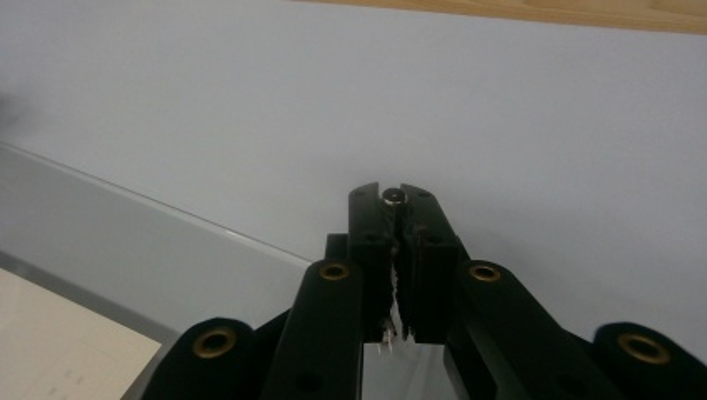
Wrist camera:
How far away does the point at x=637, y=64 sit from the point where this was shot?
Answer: 186 mm
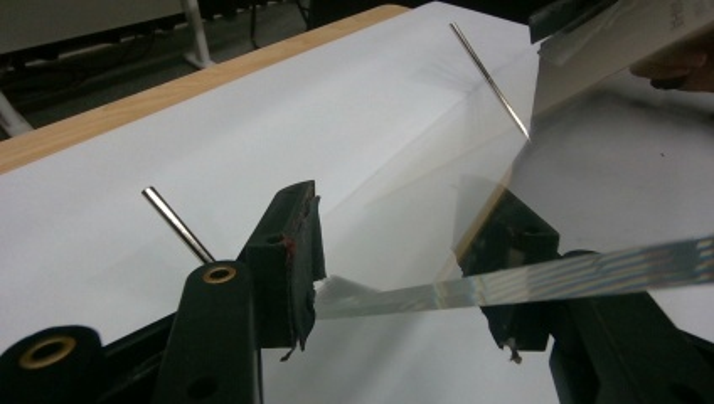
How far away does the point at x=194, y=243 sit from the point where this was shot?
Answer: 206 mm
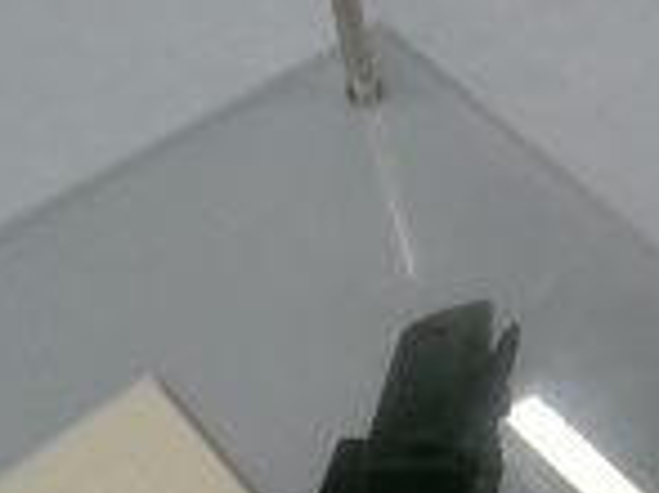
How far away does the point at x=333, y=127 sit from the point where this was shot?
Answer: 221 mm
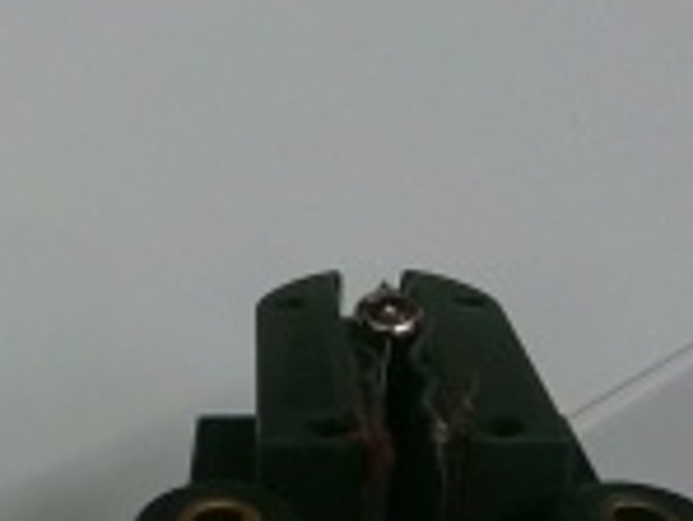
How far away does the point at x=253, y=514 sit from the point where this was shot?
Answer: 73 mm
